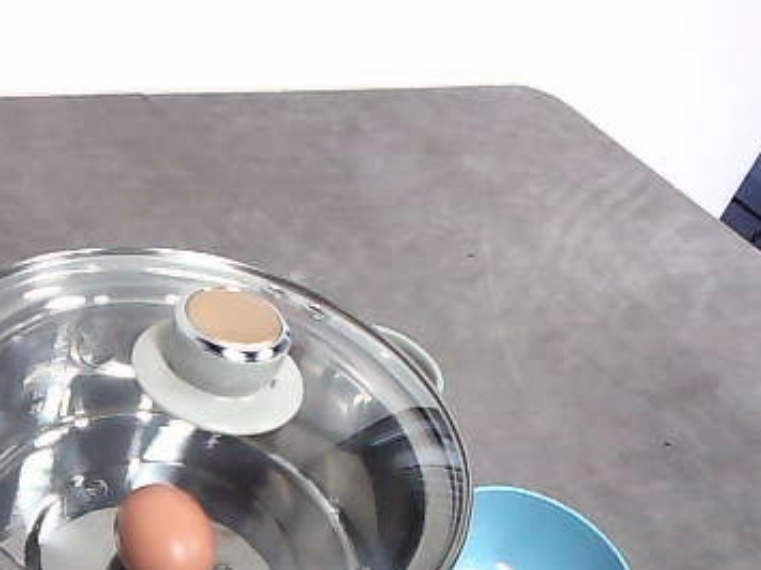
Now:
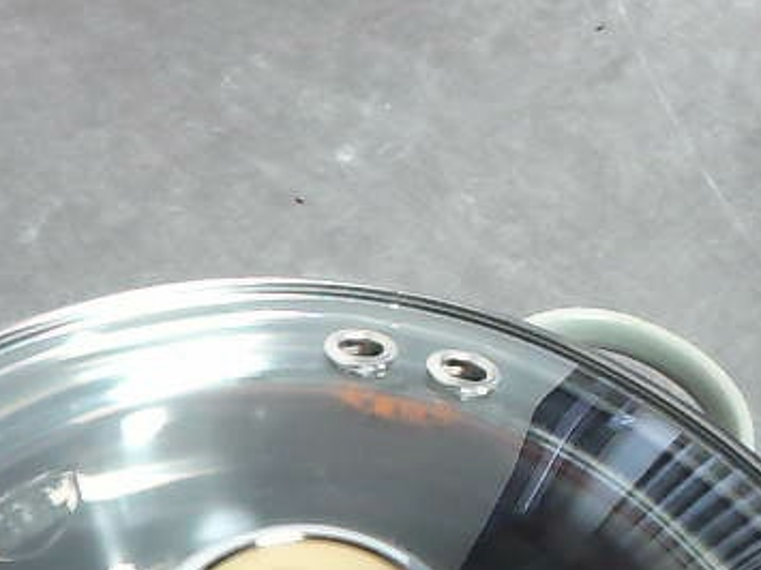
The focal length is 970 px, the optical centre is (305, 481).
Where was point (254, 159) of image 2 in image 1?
[240, 262]
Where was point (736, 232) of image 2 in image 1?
[514, 379]
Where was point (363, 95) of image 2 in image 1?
[315, 248]
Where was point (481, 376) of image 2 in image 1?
[327, 327]
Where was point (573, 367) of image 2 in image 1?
[368, 335]
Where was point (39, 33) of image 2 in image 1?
[126, 159]
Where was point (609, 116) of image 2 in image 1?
[460, 301]
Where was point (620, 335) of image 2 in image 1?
[400, 345]
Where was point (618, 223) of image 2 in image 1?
[447, 355]
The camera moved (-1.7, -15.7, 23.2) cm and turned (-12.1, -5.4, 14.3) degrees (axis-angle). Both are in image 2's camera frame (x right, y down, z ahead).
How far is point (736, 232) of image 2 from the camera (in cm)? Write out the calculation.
Match in image 1: (514, 379)
Lens distortion: small
Corrected for the turn = (514, 379) rotated by (12.1, 5.4, -14.3) degrees = (564, 95)
Shift in x = 564 - 736 = -172 px
Pixels from centre = 564 - 305 = 259 px
Depth = (focal length × move right - pixels from centre × move ahead) / shift = (970 × (-1.7) - 259 × 23.2) / (-172) = (-1649 - 6008.8) / (-172) = -7657.8 / (-172) = 44.5 cm
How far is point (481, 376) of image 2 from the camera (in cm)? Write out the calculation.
Match in image 1: (327, 327)
Lens distortion: small
Corrected for the turn = (327, 327) rotated by (12.1, 5.4, -14.3) degrees = (354, 94)
Shift in y = 94 - 376 = -282 px
Pixels from centre = 94 - 481 = -387 px
Depth = (focal length × move down - pixels from centre × move ahead) / shift = (970 × (-15.7) - (-387) × 23.2) / (-282) = (-15229 - (-8978.4)) / (-282) = -6250.6 / (-282) = 22.2 cm
